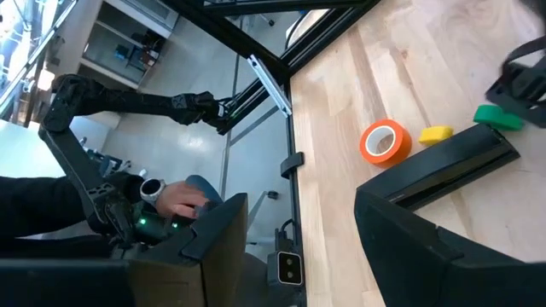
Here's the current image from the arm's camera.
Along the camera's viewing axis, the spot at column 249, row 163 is 89.0 inches out.
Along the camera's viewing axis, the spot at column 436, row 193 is 11.8 inches out.
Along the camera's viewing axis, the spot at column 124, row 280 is 1.4 inches out.
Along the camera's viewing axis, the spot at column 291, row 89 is 24.7 inches out.
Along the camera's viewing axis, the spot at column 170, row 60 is 204.9 inches out.
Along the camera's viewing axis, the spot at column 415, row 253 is 2.7 inches out.
